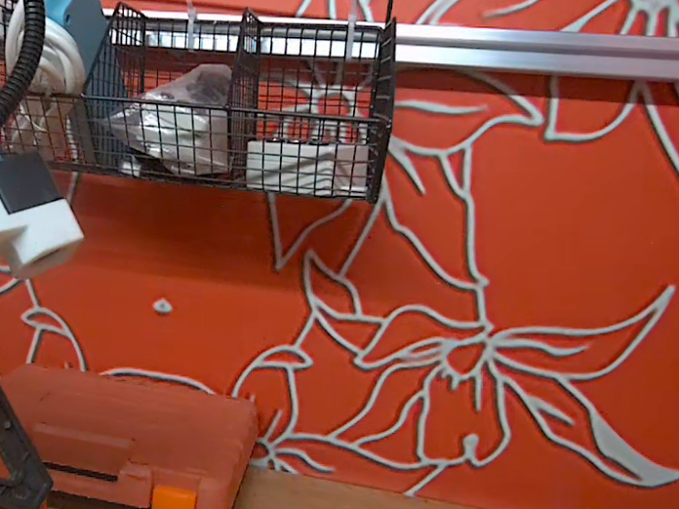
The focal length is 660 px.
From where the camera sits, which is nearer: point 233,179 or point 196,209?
point 233,179

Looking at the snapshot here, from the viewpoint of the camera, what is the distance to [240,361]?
72.5 cm

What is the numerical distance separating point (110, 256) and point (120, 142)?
21.1 cm

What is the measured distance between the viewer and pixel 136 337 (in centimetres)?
71.8

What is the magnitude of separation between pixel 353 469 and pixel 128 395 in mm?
265

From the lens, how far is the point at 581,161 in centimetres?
70.0

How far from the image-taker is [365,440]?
0.732 m

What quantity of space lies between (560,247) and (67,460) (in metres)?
0.514

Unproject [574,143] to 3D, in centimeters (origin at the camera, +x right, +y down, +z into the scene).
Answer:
(21.6, -9.6, 69.8)

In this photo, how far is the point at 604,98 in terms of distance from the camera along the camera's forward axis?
692mm

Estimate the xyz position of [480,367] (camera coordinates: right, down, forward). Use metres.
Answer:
(0.140, 0.113, 0.724)

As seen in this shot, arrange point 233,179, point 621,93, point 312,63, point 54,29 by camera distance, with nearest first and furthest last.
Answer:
1. point 54,29
2. point 233,179
3. point 312,63
4. point 621,93

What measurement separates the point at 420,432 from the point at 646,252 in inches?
10.83

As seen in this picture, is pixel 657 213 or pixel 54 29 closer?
pixel 54 29

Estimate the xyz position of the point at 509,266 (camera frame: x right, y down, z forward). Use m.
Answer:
(0.164, 0.015, 0.713)

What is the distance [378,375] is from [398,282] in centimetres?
9.8

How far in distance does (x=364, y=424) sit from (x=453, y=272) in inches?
7.11

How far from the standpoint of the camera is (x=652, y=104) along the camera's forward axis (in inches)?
27.29

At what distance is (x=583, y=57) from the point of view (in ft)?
2.183

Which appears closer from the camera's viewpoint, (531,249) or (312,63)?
(312,63)

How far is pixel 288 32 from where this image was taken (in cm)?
63.1

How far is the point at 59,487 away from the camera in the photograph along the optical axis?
488 millimetres

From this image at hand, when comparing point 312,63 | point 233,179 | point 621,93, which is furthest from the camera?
point 621,93
